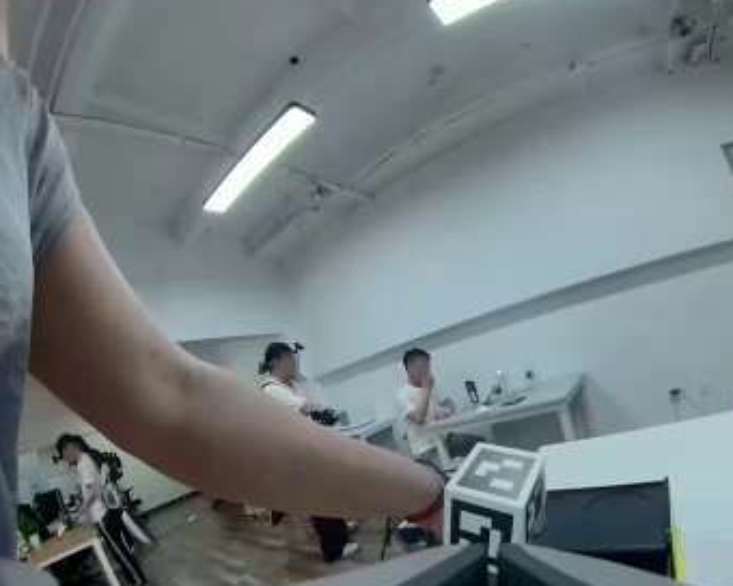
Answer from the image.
Looking through the camera, the surface at (249, 520) is about 3.38 metres away.
The surface at (535, 158) has a depth from the camera of 2.48 metres.
The camera is separated from the surface at (277, 571) by 1.96 metres.
In this photo, of the surface at (251, 356) and the surface at (654, 143), the one closer to the camera is the surface at (654, 143).
Between the surface at (555, 182) and the surface at (725, 470), the nearer to the camera turns out to be the surface at (725, 470).
Taking depth into account, the surface at (277, 571) and the surface at (654, 143) are 4.32 metres apart.
